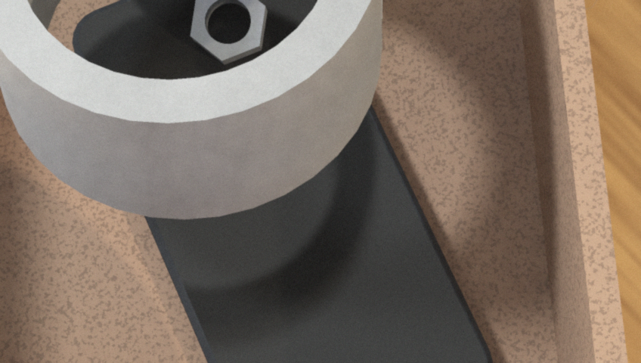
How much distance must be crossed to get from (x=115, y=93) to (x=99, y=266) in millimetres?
104

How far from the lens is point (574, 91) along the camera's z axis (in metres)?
0.52

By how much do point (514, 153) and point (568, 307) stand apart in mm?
66

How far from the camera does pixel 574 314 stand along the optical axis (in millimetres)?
533

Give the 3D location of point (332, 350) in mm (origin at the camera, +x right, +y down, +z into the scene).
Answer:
(3, 45, 567)

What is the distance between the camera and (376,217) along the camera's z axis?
22.81 inches

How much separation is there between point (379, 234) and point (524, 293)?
43 mm

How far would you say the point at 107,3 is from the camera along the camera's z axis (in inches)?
24.04

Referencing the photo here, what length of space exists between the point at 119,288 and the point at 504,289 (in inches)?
4.13

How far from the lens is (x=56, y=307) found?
58.0cm

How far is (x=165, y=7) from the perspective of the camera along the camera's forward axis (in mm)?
601

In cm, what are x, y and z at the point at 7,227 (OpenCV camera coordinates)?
(-8.6, 1.3, 58.8)

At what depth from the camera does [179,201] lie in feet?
1.71

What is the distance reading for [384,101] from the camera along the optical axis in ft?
1.97

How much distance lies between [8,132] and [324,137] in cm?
11.6

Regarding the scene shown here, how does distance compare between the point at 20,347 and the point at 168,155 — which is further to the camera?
the point at 20,347

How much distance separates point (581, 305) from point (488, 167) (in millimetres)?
84

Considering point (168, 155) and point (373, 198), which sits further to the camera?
point (373, 198)

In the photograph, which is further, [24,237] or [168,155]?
[24,237]

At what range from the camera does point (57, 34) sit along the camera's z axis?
0.61m

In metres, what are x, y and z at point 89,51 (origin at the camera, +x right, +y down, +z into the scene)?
(-0.065, -0.036, 0.597)
